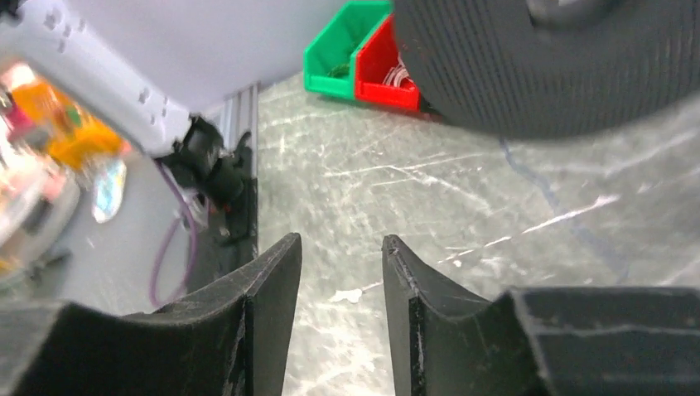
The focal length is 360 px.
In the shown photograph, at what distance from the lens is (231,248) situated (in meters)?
0.54

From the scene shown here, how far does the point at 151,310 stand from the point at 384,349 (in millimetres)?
368

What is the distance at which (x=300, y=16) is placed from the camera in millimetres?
693

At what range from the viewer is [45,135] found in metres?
0.88

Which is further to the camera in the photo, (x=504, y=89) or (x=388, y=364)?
(x=388, y=364)

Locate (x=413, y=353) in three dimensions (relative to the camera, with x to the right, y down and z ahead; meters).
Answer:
(0.012, 0.030, 0.068)

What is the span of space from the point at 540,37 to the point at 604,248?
243mm

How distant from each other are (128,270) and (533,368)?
2.321ft

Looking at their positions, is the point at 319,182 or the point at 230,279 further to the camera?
the point at 319,182

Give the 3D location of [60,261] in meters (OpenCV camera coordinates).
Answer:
(-0.571, 0.125, 0.713)

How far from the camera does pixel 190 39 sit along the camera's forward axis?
0.70m

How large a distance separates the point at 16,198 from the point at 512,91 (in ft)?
3.36

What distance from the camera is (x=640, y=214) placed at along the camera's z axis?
0.34 meters

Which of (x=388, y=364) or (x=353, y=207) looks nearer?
(x=388, y=364)

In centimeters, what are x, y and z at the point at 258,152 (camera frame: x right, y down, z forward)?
(-16.7, -8.4, 65.5)

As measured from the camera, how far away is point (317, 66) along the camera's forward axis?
64.3 cm

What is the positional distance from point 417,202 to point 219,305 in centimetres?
39.8

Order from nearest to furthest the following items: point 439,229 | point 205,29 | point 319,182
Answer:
point 439,229 → point 319,182 → point 205,29

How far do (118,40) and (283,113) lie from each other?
0.34 meters

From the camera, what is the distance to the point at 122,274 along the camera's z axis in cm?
61.1

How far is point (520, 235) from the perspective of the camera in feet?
1.25

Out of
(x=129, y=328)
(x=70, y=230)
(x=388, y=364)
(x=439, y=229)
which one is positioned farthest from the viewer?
(x=70, y=230)

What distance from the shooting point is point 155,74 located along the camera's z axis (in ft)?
2.42
